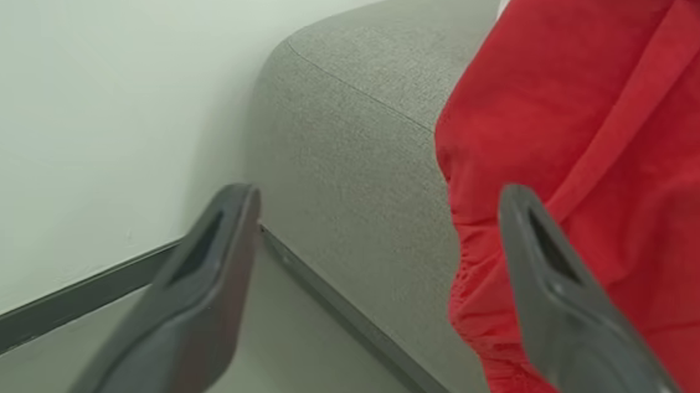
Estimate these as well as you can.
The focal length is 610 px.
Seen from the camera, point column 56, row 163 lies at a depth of 0.640 m.
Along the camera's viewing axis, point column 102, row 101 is 0.639 m out.
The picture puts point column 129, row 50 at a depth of 0.627 m.
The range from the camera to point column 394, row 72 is 0.569 m.
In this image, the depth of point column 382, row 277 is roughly 0.577 m.
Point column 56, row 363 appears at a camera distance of 0.677 m.
